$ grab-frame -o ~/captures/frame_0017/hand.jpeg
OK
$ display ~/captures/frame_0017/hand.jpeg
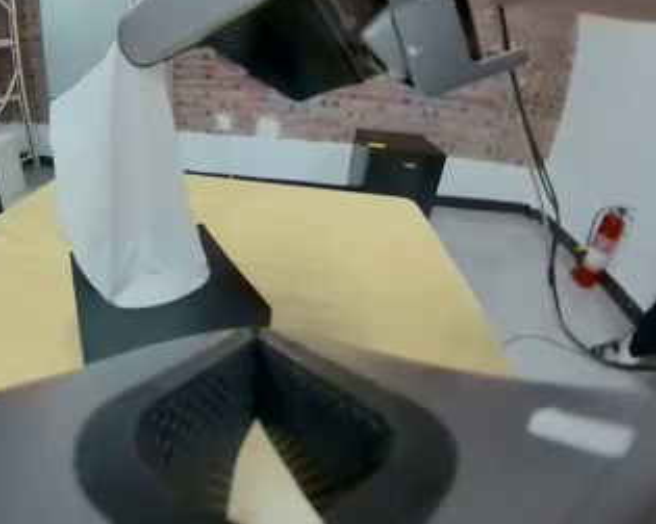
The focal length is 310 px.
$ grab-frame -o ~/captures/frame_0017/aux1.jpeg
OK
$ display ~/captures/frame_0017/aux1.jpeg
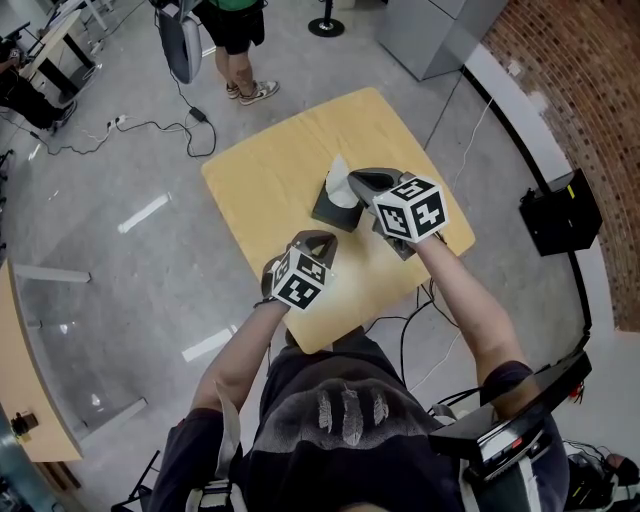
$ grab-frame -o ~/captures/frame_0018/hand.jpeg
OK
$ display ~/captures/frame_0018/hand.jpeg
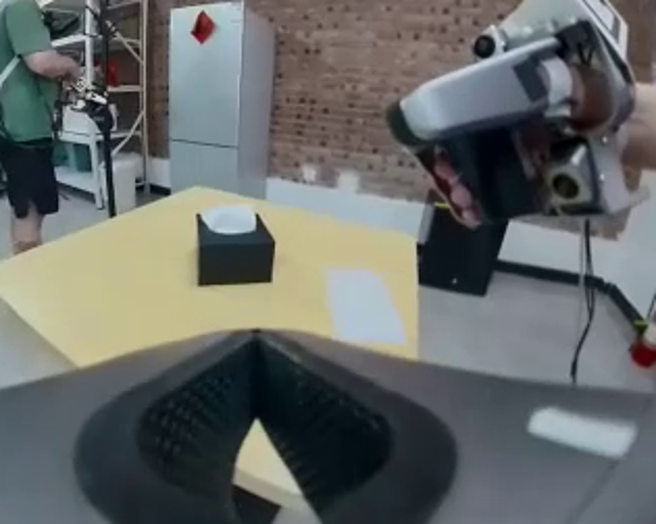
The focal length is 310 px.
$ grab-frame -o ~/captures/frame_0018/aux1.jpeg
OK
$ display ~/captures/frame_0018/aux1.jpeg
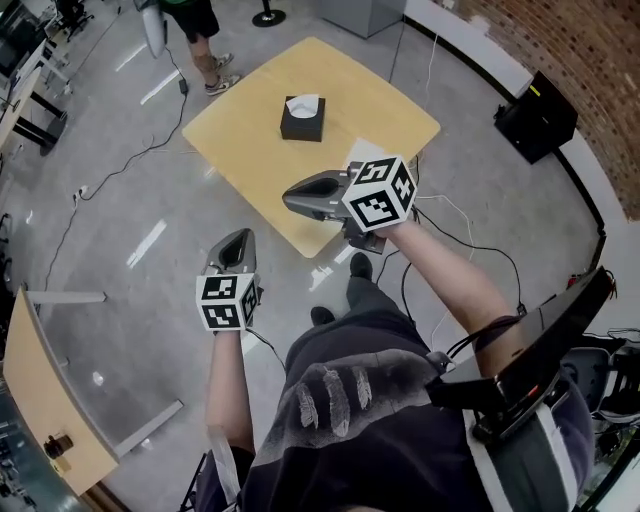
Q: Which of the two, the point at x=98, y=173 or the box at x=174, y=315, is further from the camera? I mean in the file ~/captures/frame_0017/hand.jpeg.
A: The farther one is the box at x=174, y=315.
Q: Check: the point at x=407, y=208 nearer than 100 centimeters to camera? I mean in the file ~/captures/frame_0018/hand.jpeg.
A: no
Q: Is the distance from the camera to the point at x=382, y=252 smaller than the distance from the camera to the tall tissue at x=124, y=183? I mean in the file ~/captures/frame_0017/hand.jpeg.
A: no
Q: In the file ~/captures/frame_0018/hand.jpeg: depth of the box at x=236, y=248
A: The depth is 43.3 centimeters.
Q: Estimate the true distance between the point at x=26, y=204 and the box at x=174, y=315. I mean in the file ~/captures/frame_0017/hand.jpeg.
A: They're about 36.8 centimeters apart.
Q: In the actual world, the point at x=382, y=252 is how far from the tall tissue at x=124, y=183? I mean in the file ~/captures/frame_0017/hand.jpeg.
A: Looks like 31.5 centimeters.
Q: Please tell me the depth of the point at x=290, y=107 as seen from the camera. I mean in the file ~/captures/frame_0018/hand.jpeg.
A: Close to 199.9 centimeters.
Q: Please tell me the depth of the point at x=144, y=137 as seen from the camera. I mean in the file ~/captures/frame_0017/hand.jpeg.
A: Estimated at 12.5 centimeters.
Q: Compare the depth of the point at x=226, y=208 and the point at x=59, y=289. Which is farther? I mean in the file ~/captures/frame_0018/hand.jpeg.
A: The point at x=226, y=208.
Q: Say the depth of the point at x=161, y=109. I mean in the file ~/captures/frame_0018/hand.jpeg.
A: I'd say 222.8 centimeters.
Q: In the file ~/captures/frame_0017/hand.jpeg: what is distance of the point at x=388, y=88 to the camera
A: Around 167.6 centimeters.
